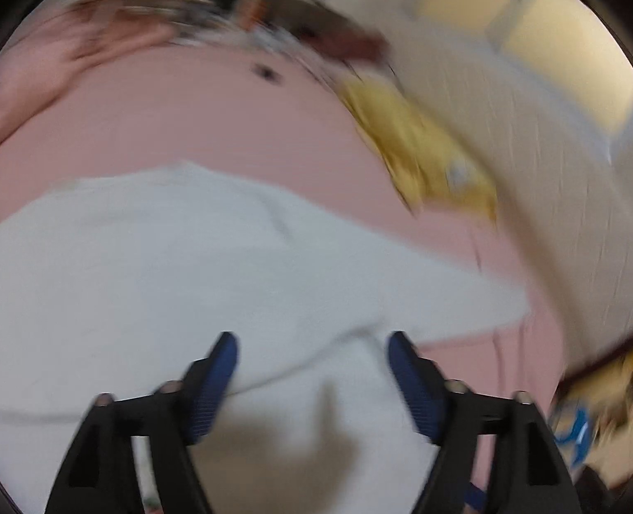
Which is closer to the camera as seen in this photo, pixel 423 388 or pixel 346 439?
pixel 423 388

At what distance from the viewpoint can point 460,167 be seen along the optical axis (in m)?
0.483

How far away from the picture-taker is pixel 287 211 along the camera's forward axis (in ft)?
0.955

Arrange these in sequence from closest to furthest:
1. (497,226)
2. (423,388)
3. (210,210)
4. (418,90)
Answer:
(423,388), (210,210), (497,226), (418,90)

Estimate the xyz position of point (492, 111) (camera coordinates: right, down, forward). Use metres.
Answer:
(0.583, -0.491, 0.586)

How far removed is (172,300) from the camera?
183mm

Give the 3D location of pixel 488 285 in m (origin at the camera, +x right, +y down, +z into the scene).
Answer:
(0.340, 0.051, 0.415)

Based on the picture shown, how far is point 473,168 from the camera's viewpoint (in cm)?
53.7

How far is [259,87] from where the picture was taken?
1.916ft

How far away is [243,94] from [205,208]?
1.455ft

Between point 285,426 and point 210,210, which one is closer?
point 285,426

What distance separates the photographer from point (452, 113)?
728 mm

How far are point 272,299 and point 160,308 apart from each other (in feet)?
0.324

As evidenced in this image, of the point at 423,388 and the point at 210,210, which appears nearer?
the point at 423,388

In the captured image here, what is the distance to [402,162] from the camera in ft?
1.657

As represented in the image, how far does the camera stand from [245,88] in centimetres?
54.5

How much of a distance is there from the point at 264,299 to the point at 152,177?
210 mm

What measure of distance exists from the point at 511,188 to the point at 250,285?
2.609 ft

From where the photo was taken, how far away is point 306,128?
1.624 ft

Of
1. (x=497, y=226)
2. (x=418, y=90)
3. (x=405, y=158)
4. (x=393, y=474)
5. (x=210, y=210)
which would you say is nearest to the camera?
(x=393, y=474)

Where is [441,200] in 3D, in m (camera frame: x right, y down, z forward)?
(0.280, -0.128, 0.509)

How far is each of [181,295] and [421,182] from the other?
46.5cm

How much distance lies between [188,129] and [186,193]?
17.9cm
